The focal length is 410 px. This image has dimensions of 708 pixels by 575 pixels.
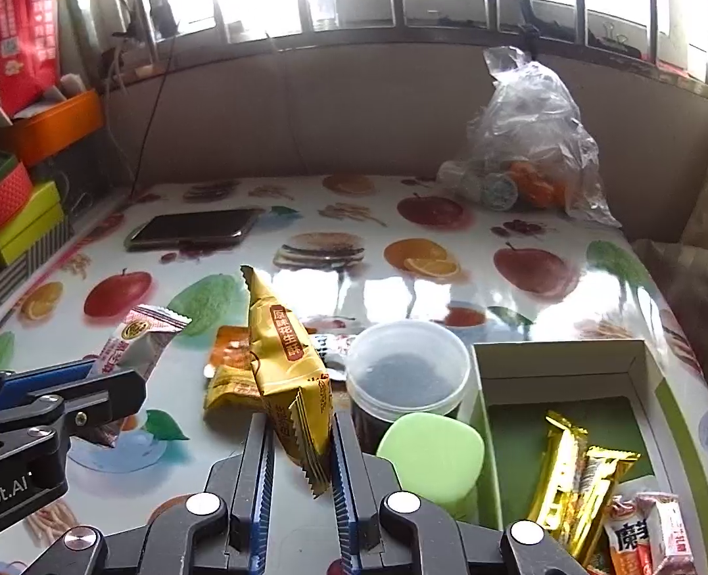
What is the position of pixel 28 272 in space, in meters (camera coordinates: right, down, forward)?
(-0.467, -0.033, 0.448)

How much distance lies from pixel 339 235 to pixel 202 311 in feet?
0.577

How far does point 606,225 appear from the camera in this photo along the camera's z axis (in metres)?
0.451

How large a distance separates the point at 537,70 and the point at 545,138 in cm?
8.0

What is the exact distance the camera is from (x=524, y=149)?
0.432 metres

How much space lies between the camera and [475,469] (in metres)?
0.159

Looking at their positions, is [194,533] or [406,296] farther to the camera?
[406,296]

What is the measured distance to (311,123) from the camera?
59.6 cm

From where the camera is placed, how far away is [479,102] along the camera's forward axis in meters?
0.537

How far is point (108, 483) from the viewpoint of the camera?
212mm

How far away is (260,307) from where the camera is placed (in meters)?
0.130

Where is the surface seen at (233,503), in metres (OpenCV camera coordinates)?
(-0.025, 0.046, 0.075)

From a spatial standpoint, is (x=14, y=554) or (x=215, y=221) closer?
(x=14, y=554)

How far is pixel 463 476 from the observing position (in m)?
0.156

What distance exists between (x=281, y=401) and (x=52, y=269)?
1.718 feet

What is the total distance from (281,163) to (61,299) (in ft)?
1.299

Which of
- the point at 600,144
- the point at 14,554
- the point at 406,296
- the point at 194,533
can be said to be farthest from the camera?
the point at 600,144

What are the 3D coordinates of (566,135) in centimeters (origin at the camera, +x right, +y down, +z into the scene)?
(24.5, -17.4, 39.1)

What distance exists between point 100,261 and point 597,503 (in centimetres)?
55.7

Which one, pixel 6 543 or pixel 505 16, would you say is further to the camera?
pixel 505 16

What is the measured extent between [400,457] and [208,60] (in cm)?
64.9

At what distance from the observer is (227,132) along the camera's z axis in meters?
0.612

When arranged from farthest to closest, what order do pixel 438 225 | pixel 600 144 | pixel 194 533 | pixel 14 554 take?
pixel 600 144 → pixel 438 225 → pixel 14 554 → pixel 194 533
